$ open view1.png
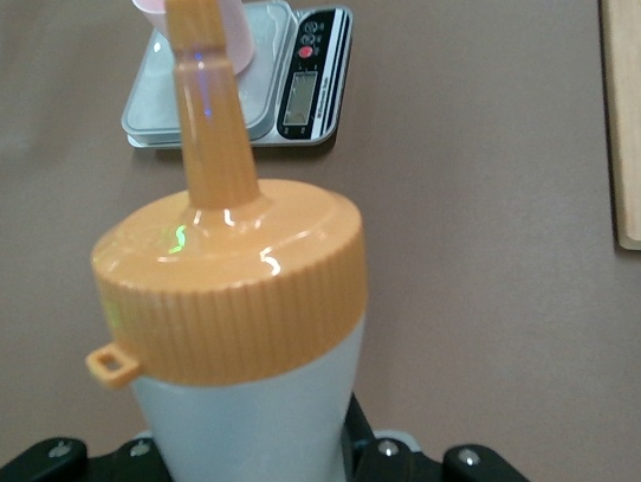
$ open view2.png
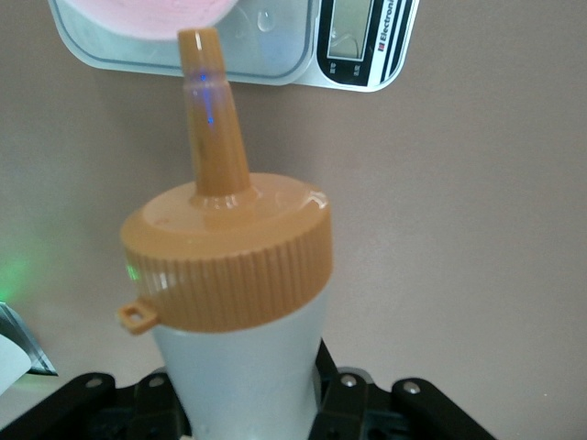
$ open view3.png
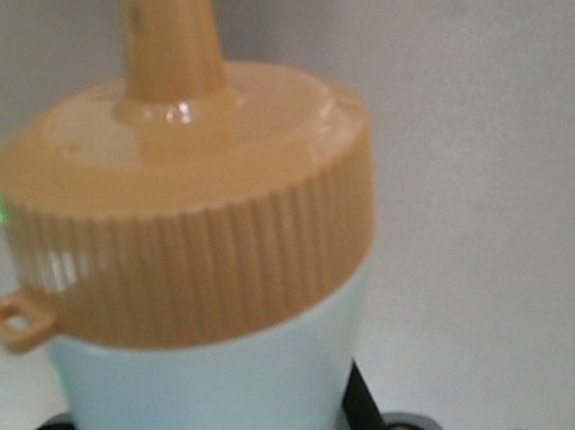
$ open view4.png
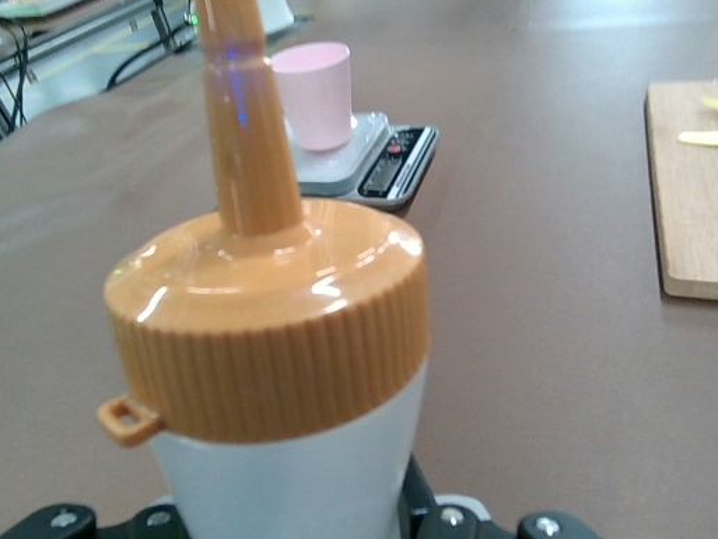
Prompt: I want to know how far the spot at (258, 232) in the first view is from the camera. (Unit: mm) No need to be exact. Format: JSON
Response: {"result_mm": 82}

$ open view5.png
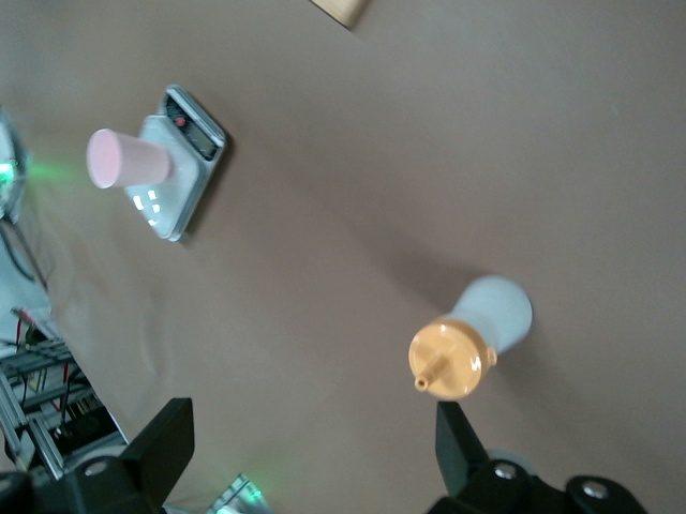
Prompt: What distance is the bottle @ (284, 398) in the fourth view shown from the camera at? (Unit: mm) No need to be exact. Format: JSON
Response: {"result_mm": 77}

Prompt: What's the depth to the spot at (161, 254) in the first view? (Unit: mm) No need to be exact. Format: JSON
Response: {"result_mm": 79}

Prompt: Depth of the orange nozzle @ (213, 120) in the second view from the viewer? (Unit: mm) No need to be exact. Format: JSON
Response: {"result_mm": 257}

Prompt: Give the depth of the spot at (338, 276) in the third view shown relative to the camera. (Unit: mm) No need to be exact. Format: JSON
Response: {"result_mm": 323}

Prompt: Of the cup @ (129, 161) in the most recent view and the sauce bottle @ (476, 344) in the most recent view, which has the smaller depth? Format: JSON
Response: {"result": "sauce bottle"}

